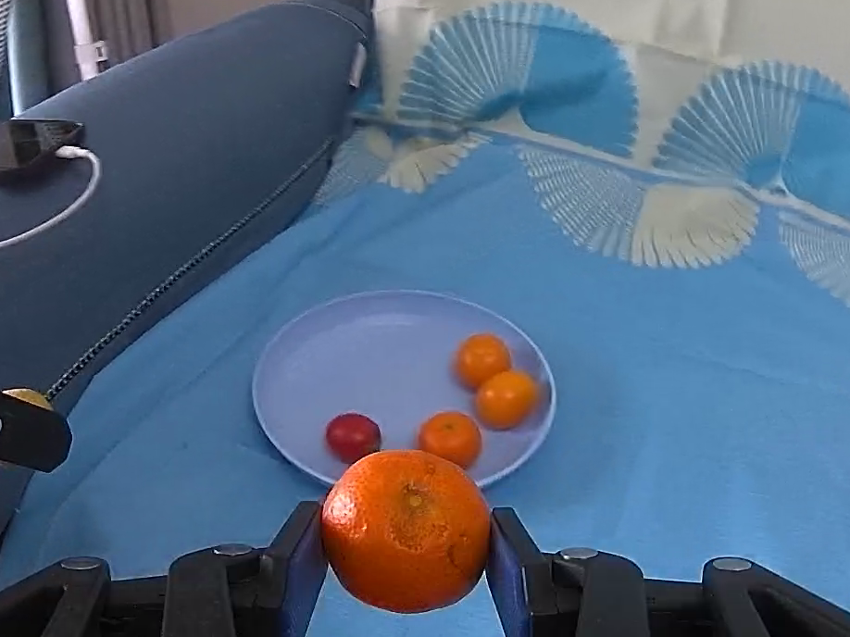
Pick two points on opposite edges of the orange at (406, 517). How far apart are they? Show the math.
Real size ~ 3.1 cm
Edges: (406, 451), (406, 612)
Size in the image = 612 - 451 = 161 px
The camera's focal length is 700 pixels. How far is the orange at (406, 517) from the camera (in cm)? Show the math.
Depth = focal length * real size / size in the image = 700 * 3.1 / 161 = 13.5 cm
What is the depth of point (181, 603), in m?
0.080
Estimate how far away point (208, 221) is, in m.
0.538
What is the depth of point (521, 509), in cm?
39.1
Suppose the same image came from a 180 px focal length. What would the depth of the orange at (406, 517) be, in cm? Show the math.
Depth = focal length * real size / size in the image = 180 * 3.1 / 161 = 3.5 cm
